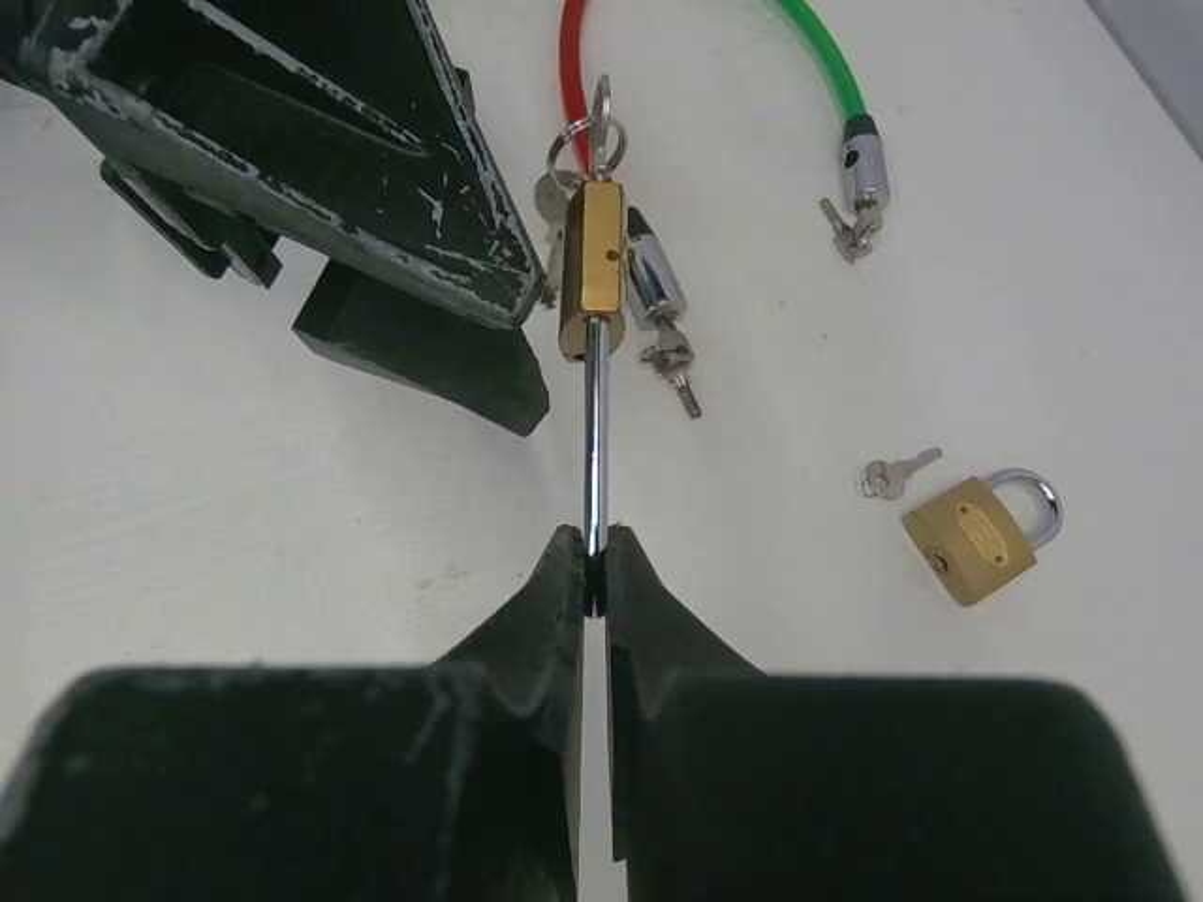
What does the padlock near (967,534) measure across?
To fit around the padlock near (967,534), the fingers should spread 4.6 centimetres.
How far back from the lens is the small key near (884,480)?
In camera coordinates, the small key near (884,480) has a depth of 34.9 centimetres.
